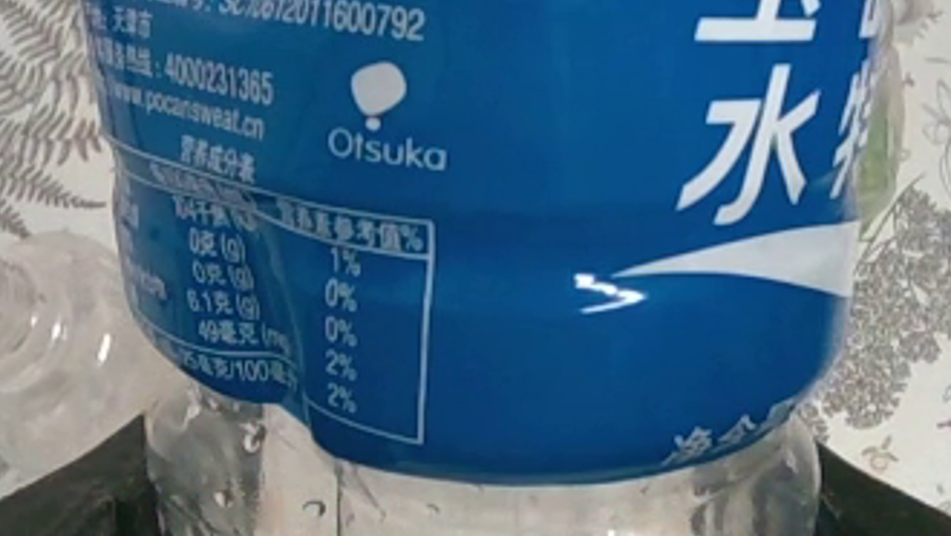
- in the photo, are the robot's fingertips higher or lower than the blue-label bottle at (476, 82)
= lower
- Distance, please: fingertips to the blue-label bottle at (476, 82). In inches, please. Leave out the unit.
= 3.5
